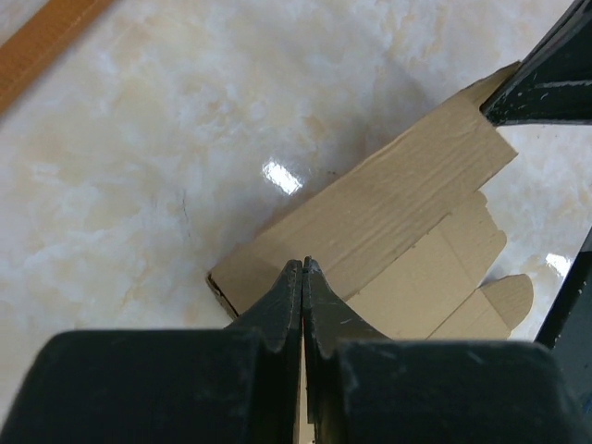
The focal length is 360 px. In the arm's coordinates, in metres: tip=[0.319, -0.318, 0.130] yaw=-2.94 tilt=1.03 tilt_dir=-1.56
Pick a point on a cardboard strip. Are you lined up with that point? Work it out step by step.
Cardboard strip: pixel (30, 51)
Going straight down, the gripper lands at: (258, 270)
Gap right in the image ~ -0.137 m
Gap up in the image ~ 0.121 m
Image right, in the arm's axes = (cos(yaw), sin(yaw)) = (cos(-2.94), sin(-2.94)) = (-0.980, -0.200)
Image up, in the arm's axes = (-sin(yaw), cos(yaw)) = (0.200, -0.980)
Move = gap right * image right + gap up * image up = -0.137 * (-0.980, -0.200) + 0.121 * (0.200, -0.980) = (0.158, -0.091) m
Target = tip + move = (0.319, -0.318) + (0.158, -0.091) = (0.477, -0.409) m
Length of the move = sqrt(0.158**2 + (-0.091)**2) = 0.182 m
Lined up (within 0.02 m)? 0.182 >= 0.02, so no
